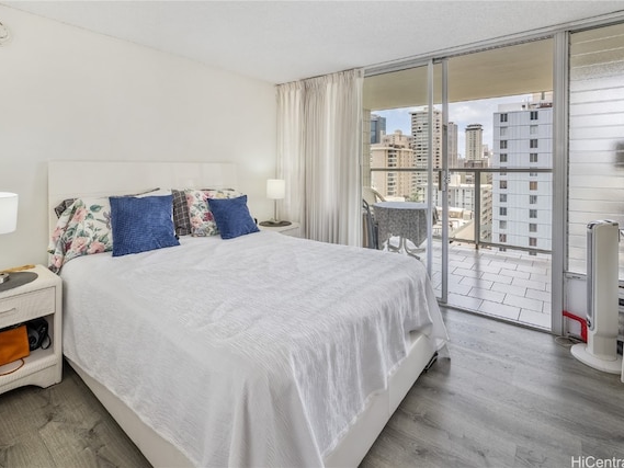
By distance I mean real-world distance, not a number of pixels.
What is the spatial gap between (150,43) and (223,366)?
3015mm

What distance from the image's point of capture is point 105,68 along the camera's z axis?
2.84m

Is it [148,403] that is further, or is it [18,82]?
[18,82]

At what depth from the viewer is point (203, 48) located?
3.14 meters

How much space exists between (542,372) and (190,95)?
3.72m

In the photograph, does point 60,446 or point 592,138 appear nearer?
point 60,446

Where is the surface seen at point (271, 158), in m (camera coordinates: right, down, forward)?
(-0.52, -0.97, 4.48)

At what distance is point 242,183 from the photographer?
13.6 ft

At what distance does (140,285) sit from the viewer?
1.81 metres

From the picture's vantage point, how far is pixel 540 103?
4.21m

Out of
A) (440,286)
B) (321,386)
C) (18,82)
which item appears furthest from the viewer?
(440,286)

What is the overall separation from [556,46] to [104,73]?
3.58m

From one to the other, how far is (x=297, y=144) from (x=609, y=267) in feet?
10.5

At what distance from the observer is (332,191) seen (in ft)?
13.3

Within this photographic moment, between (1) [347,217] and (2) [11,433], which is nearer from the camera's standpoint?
(2) [11,433]

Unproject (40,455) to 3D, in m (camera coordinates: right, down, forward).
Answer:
(-1.26, 1.02, 1.61)

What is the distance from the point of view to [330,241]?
4111mm

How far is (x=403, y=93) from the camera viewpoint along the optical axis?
380cm

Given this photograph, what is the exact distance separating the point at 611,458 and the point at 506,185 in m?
3.89

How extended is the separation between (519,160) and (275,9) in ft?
12.5

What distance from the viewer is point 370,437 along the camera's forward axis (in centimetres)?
159

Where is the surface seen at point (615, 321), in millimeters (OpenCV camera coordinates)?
(2023, 584, 2339)

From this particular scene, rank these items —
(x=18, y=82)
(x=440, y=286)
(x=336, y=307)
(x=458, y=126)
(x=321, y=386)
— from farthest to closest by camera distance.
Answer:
(x=458, y=126) → (x=440, y=286) → (x=18, y=82) → (x=336, y=307) → (x=321, y=386)
